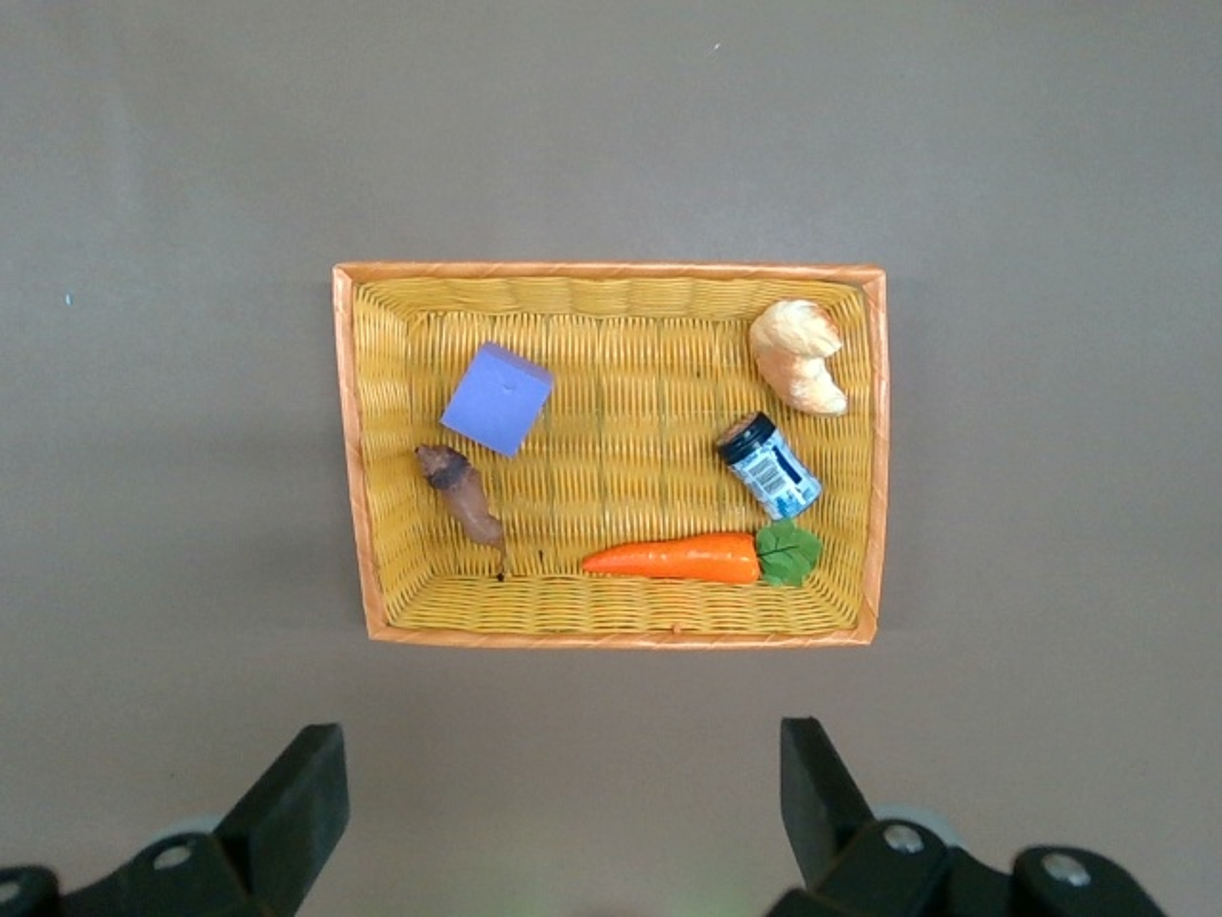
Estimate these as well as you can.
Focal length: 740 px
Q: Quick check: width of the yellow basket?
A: 394 mm
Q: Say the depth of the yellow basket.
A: 538 mm
